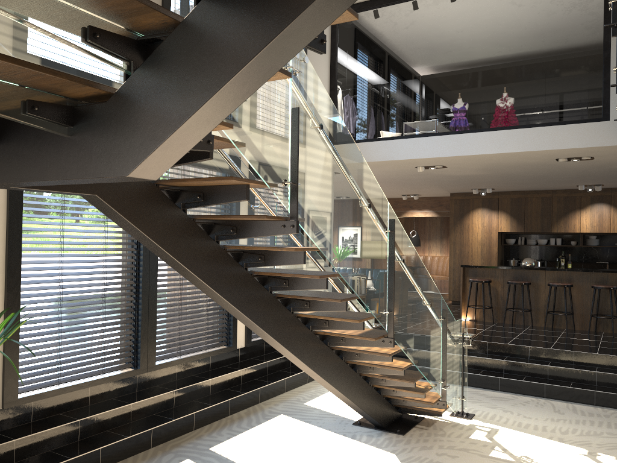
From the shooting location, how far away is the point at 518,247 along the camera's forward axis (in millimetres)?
13080

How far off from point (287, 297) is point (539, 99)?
95.8 feet

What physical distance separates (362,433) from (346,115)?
2659 cm

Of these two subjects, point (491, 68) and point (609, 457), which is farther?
point (491, 68)

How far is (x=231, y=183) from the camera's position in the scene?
2.77m

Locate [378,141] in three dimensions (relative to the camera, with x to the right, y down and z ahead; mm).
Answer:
(1095, -1533, 8409)

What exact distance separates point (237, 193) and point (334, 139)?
0.95m

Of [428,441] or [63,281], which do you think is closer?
[63,281]

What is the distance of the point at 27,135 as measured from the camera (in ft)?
6.24

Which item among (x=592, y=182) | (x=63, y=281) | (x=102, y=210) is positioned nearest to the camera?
(x=102, y=210)

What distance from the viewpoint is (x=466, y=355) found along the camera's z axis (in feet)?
20.1

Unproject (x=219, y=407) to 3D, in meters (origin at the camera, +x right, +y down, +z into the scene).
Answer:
(-0.96, 1.82, 5.76)

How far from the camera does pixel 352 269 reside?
370 centimetres

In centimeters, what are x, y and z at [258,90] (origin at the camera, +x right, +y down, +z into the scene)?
(-26, -76, 276)

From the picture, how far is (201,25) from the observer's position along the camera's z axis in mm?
1488

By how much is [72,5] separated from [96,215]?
4137mm

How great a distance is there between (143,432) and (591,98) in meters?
27.7

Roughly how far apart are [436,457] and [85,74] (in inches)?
166

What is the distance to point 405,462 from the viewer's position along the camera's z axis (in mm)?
4736

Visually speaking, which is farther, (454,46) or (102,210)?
(454,46)

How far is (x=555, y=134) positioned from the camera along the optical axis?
7.11m

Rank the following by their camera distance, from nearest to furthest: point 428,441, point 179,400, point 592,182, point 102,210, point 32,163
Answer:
1. point 32,163
2. point 102,210
3. point 428,441
4. point 179,400
5. point 592,182

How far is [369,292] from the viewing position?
12.9 feet
